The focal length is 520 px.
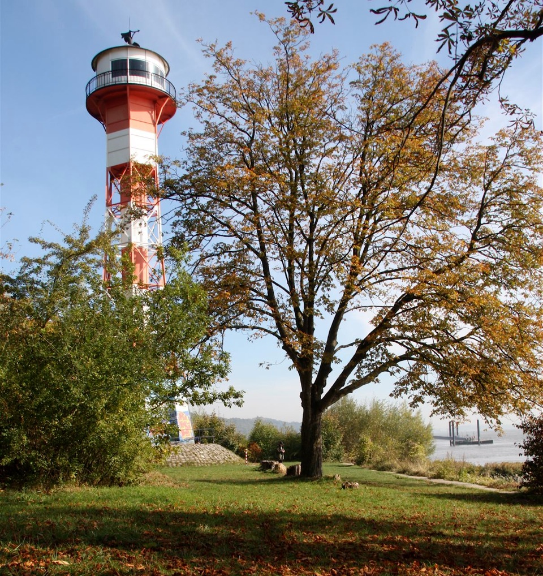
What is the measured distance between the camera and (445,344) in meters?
13.7

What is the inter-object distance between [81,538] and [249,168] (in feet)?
39.4

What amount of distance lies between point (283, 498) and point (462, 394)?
6124mm

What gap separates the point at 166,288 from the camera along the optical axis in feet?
34.8

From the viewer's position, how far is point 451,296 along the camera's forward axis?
12875 mm

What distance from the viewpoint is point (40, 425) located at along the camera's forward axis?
9062 millimetres

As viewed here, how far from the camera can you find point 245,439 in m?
31.5

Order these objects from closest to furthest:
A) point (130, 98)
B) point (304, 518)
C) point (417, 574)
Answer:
1. point (417, 574)
2. point (304, 518)
3. point (130, 98)

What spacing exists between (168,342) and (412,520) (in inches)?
214

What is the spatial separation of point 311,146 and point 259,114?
69.6 inches

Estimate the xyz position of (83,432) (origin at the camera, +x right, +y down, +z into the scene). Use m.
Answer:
(-3.31, 2.54, 9.17)

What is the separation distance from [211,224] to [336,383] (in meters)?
6.12

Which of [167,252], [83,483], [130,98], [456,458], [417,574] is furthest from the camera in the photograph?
[130,98]

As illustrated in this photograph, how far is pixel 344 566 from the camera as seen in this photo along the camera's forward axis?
525cm

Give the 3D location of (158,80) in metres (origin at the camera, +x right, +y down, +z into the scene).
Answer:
(-6.38, -11.72, 29.36)

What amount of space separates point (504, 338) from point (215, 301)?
24.9 feet

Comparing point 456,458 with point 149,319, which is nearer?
point 149,319

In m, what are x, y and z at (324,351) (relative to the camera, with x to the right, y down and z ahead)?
(1.58, 1.88, 15.35)

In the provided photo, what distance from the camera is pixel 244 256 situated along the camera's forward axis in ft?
51.9

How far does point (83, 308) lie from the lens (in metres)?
9.96

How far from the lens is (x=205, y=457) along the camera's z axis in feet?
80.7

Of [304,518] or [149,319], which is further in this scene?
[149,319]

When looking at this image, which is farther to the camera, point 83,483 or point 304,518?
point 83,483
